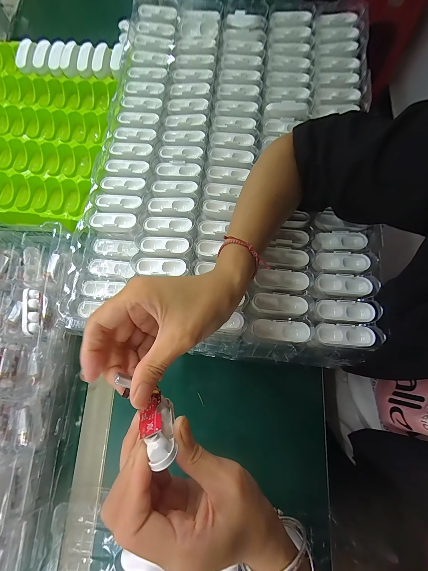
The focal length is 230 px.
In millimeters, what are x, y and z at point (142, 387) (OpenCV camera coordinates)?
(-51, 74, 147)

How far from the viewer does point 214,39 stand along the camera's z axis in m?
0.45

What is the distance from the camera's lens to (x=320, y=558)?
23.5 centimetres

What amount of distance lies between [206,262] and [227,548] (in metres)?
0.26

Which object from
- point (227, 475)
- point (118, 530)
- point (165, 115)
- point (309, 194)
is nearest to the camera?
point (118, 530)

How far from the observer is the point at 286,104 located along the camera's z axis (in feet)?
1.31

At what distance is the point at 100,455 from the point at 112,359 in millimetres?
226

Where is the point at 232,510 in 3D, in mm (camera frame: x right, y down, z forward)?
(12, 149, 130)

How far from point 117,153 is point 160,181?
0.08 meters

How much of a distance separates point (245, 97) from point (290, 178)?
0.23 metres

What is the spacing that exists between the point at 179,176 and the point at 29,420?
38.6 centimetres

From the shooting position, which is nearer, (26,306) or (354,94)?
(26,306)

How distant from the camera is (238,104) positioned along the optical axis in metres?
0.41

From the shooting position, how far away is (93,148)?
1.422 feet

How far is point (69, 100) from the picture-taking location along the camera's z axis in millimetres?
506

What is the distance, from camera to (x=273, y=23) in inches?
18.10

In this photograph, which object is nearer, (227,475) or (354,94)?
(227,475)

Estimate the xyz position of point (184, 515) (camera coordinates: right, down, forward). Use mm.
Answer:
(-19, 148, 124)

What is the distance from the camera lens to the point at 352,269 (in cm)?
30.4

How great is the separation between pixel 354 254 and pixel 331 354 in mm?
131

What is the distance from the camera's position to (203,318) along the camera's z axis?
0.17 meters

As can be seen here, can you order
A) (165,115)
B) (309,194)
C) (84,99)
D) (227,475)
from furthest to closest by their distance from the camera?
(84,99), (165,115), (309,194), (227,475)

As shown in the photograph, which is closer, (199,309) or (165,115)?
(199,309)
